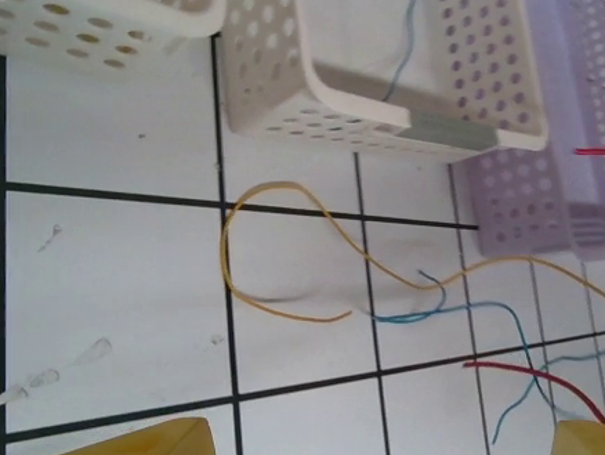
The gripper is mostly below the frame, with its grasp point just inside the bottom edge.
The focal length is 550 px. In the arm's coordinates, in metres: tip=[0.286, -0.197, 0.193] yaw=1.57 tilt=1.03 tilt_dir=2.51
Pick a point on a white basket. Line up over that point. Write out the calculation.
White basket: pixel (292, 90)
Going straight down, the gripper lands at: (65, 427)
Gap right in the image ≈ 0.052 m
Gap up in the image ≈ 0.147 m
Image right, in the arm's axes = (cos(yaw), sin(yaw)) = (cos(1.57), sin(1.57)) = (0.001, 1.000)
Image up, in the arm's axes = (-sin(yaw), cos(yaw)) = (-1.000, 0.001)
Move = gap right · image right + gap up · image up = 0.052 · (0.001, 1.000) + 0.147 · (-1.000, 0.001) = (-0.147, 0.052) m
Goal = tip + move = (0.286, -0.197) + (-0.147, 0.052) = (0.139, -0.145) m
Length of the move = √((-0.147)² + 0.052²) = 0.156 m
Lined up to begin with (within 0.02 m)? 0.156 ≥ 0.02, so no
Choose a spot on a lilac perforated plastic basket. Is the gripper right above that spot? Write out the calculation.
Lilac perforated plastic basket: pixel (547, 201)
Going straight down, the gripper lands at: (65, 427)
Gap right in the image ≈ 0.268 m
Gap up in the image ≈ 0.151 m
Image right, in the arm's axes = (cos(yaw), sin(yaw)) = (cos(1.57), sin(1.57)) = (0.001, 1.000)
Image up, in the arm's axes = (-sin(yaw), cos(yaw)) = (-1.000, 0.001)
Move = gap right · image right + gap up · image up = 0.268 · (0.001, 1.000) + 0.151 · (-1.000, 0.001) = (-0.151, 0.268) m
Goal = tip + move = (0.286, -0.197) + (-0.151, 0.268) = (0.135, 0.071) m
Length of the move = √((-0.151)² + 0.268²) = 0.308 m
Lined up (within 0.02 m)? 0.308 ≥ 0.02, so no
